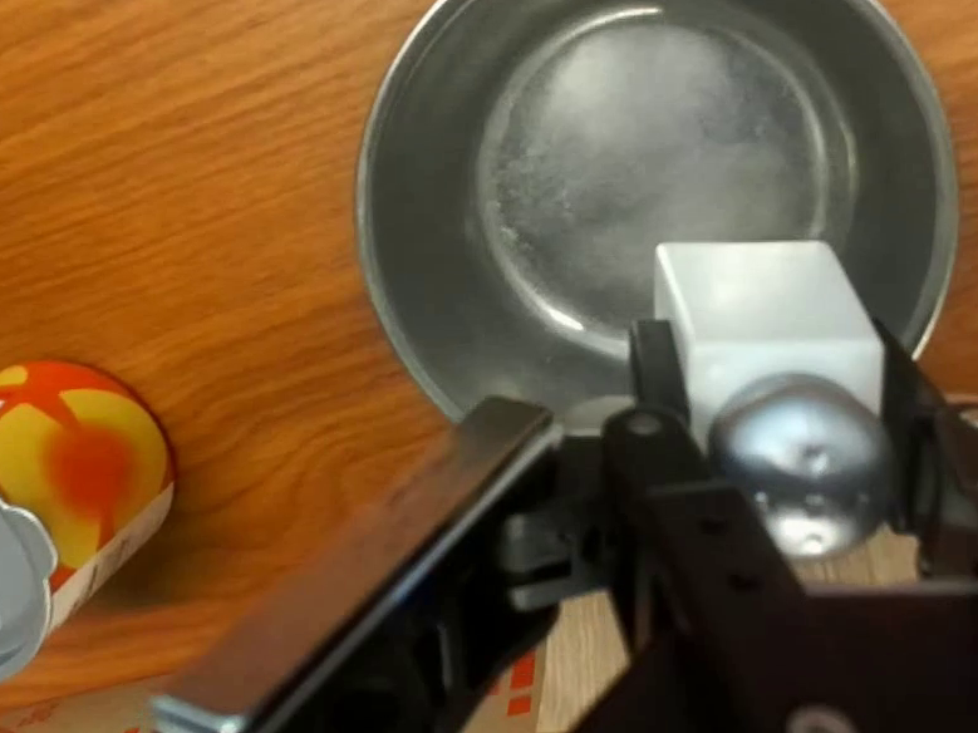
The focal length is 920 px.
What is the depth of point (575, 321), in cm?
23.9
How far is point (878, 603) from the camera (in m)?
0.091
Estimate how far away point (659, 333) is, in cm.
16.1
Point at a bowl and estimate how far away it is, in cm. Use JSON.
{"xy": [658, 87], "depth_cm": 22.0}
